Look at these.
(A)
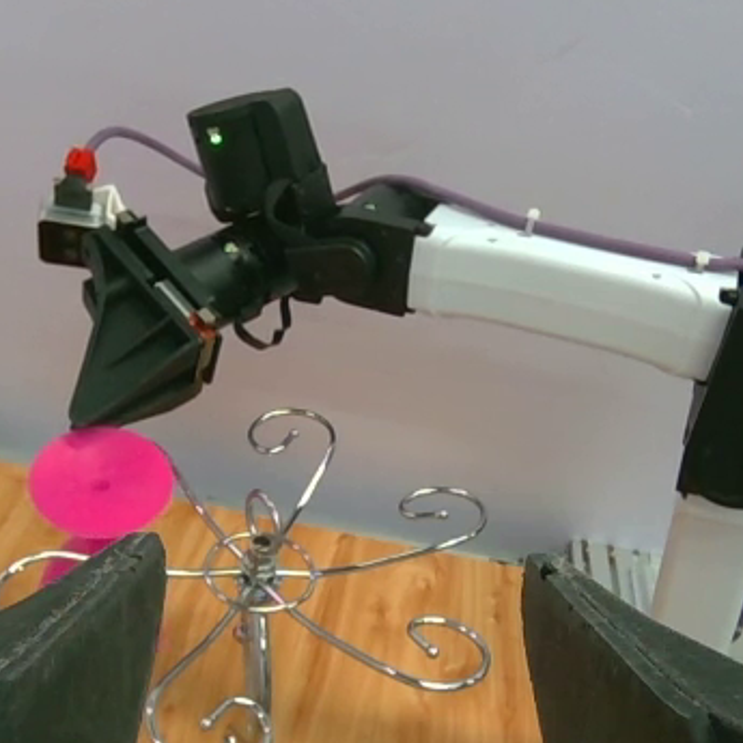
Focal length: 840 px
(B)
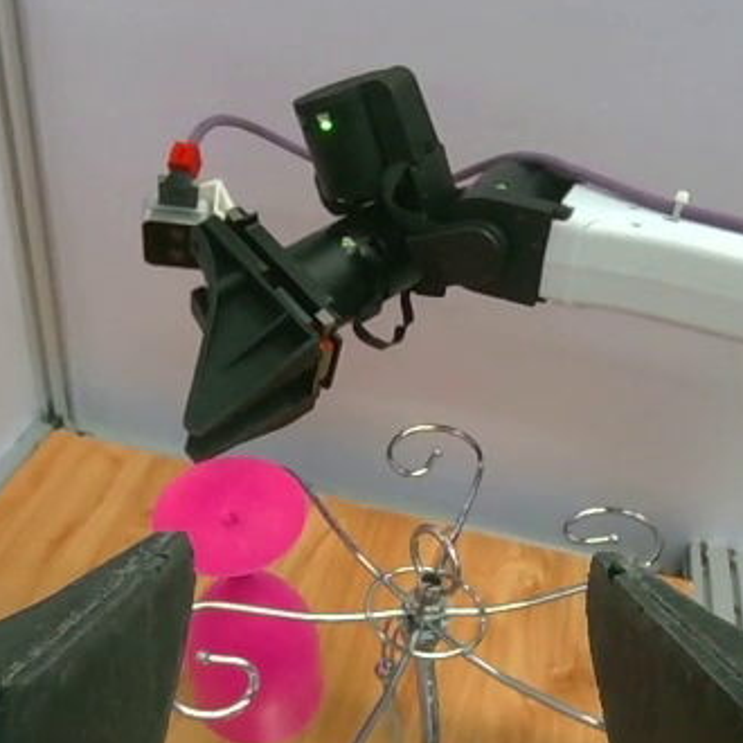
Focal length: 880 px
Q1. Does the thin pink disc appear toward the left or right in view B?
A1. left

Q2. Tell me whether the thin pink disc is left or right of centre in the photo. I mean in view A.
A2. left

